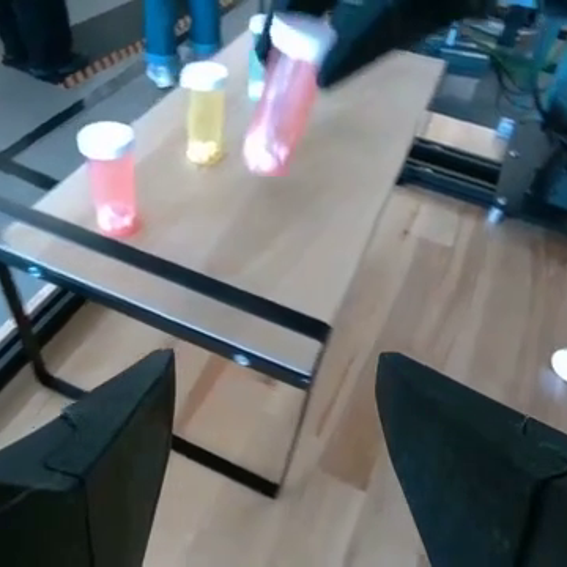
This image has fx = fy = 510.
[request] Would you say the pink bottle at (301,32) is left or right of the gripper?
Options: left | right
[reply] right
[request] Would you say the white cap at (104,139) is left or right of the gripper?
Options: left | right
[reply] left
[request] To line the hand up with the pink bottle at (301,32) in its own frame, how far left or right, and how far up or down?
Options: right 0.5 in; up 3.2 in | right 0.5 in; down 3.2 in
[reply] right 0.5 in; up 3.2 in
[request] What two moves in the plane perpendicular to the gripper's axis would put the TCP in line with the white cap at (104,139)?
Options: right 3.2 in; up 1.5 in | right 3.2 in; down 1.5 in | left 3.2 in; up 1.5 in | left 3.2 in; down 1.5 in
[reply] left 3.2 in; up 1.5 in
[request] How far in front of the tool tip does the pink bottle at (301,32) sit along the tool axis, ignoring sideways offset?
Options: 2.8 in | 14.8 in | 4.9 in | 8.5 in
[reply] 4.9 in
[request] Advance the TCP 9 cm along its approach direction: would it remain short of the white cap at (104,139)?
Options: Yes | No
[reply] Yes
